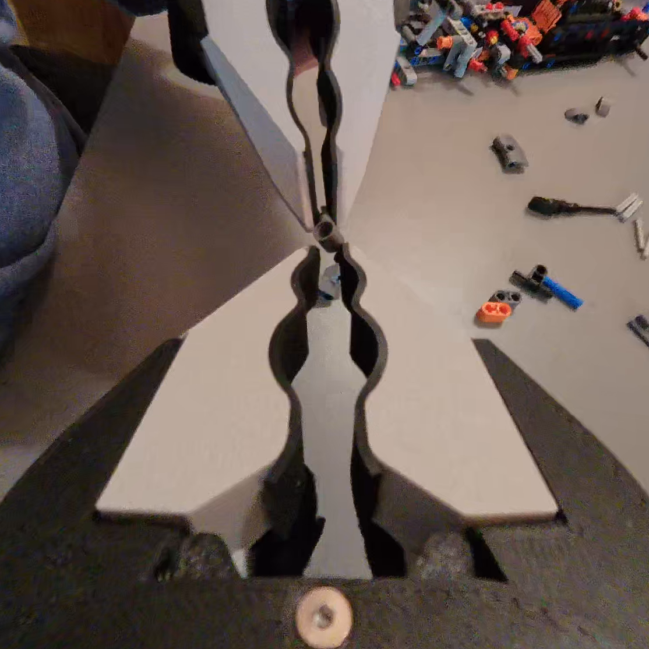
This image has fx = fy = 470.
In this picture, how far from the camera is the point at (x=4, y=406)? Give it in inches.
7.7 in.
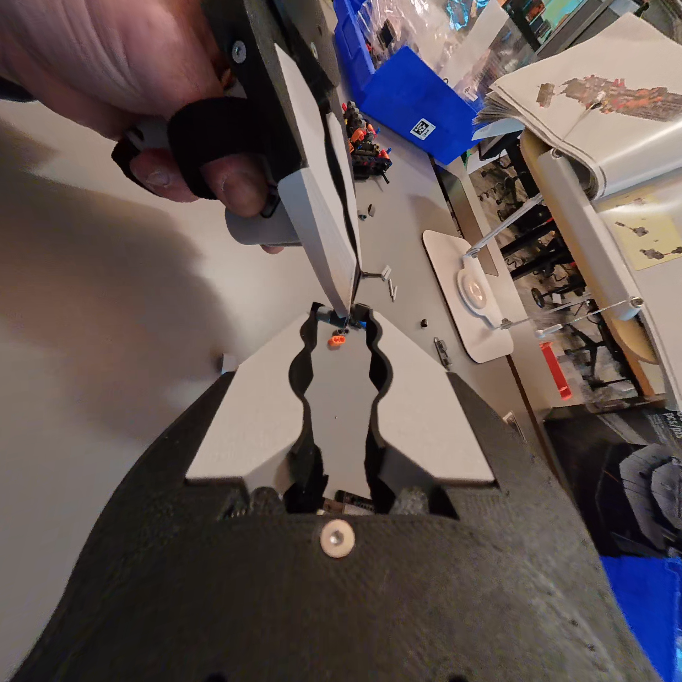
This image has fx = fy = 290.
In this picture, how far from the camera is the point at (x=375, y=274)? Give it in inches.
13.5 in.
